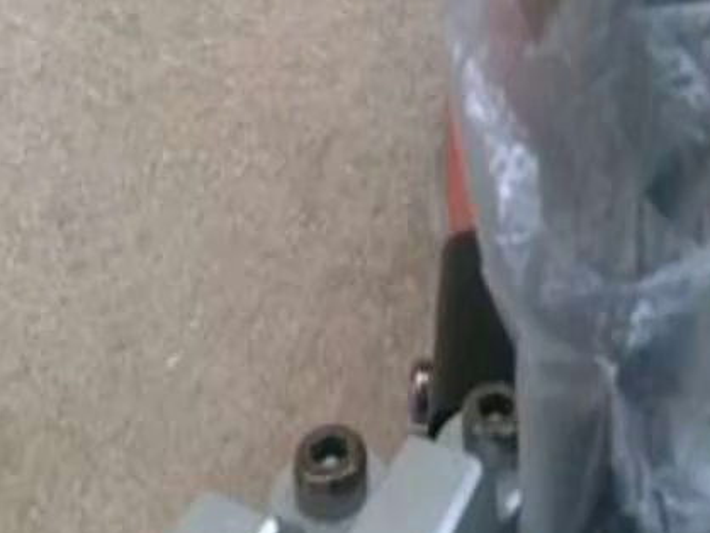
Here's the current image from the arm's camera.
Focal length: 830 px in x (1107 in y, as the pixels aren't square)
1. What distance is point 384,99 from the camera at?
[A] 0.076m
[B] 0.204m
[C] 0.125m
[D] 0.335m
D
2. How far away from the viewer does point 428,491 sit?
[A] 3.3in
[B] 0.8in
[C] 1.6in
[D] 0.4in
A
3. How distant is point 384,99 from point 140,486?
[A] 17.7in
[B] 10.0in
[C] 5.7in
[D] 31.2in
C
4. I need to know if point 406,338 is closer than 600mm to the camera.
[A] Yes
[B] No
A
